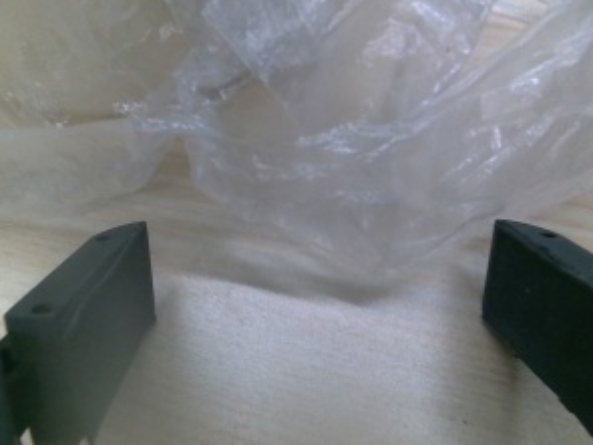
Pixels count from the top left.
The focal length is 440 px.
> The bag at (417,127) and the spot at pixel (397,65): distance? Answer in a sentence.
That's roughly 3.0 centimetres.
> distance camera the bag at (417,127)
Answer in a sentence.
It's roughly 11.6 centimetres from the lens.
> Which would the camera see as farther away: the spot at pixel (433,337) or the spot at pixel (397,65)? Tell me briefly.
Farther: the spot at pixel (397,65)
